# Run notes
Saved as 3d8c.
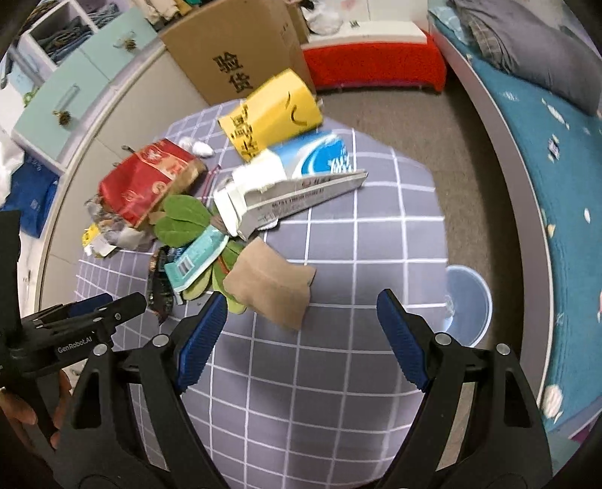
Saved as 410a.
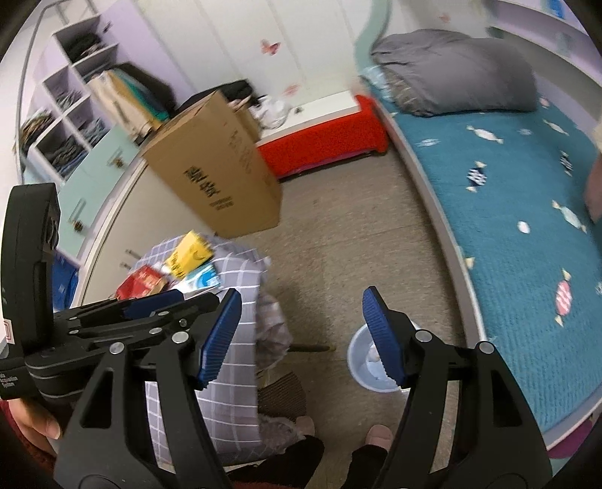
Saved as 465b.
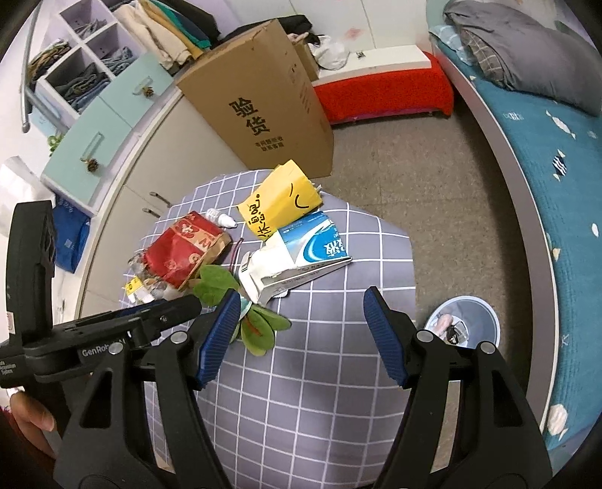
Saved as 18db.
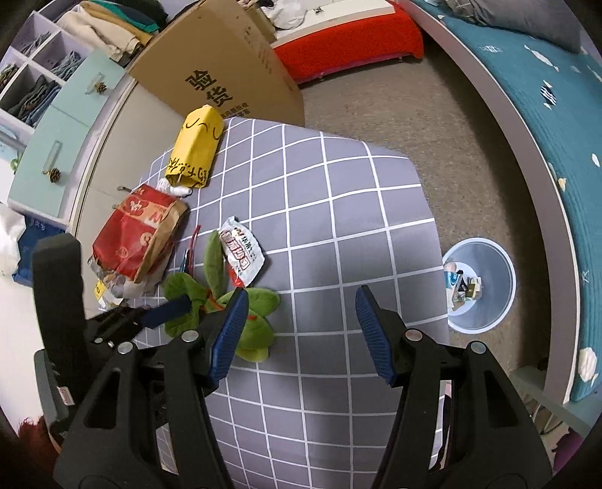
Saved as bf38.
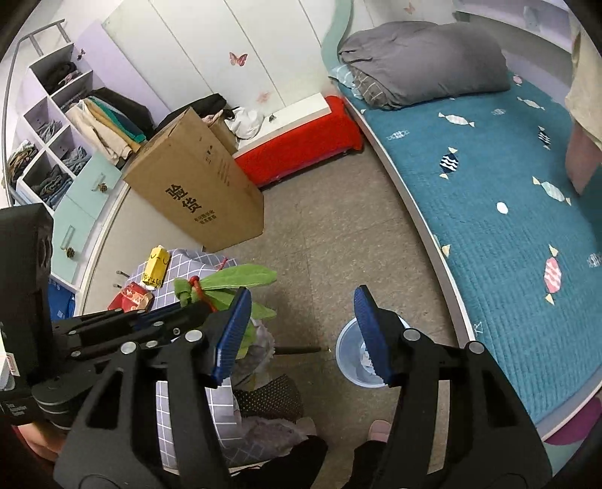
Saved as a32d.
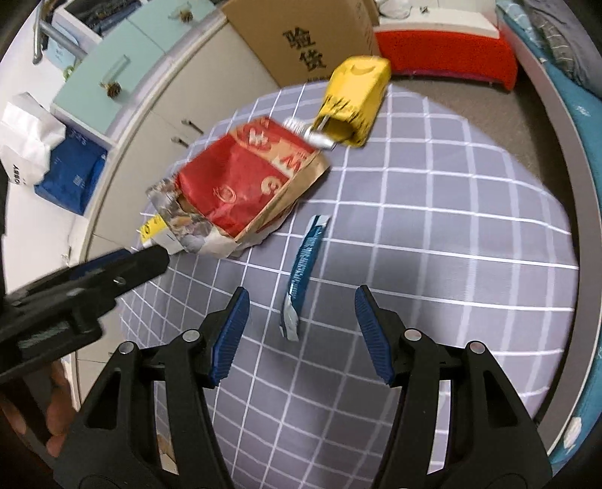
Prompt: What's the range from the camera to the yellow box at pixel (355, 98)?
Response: 0.165 m

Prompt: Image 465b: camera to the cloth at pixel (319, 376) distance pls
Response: 0.203 m

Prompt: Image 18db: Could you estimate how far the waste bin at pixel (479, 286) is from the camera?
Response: 0.610 m

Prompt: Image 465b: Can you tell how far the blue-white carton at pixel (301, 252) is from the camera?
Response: 0.245 m

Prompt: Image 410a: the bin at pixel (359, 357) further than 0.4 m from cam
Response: Yes

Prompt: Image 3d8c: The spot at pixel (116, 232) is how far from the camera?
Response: 0.204 m

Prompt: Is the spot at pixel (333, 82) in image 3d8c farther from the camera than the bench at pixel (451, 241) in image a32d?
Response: Yes

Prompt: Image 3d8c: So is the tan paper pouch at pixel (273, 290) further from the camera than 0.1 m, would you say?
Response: Yes

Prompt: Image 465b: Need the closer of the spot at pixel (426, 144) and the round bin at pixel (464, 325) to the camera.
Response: The round bin at pixel (464, 325)

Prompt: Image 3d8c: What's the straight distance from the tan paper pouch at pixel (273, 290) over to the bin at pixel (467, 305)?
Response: 0.723 m

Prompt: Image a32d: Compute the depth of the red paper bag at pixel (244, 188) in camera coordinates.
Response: 0.172 m

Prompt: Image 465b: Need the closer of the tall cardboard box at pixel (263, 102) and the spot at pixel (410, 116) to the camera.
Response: The tall cardboard box at pixel (263, 102)

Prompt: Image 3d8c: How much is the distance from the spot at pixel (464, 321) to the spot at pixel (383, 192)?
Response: 0.688 m

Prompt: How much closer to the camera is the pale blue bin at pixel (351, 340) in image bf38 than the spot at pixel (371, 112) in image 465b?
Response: 0.449 m

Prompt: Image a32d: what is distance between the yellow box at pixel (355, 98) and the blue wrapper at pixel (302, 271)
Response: 0.147 m

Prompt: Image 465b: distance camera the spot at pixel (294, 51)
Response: 0.856 m

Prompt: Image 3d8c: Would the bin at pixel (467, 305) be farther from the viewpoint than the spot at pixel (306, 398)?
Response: Yes

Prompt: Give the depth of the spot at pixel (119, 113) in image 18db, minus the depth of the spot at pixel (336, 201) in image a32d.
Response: 0.391 m

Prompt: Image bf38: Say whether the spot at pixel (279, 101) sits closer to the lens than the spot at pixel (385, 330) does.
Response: No

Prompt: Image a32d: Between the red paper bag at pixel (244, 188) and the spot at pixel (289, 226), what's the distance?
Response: 0.056 m

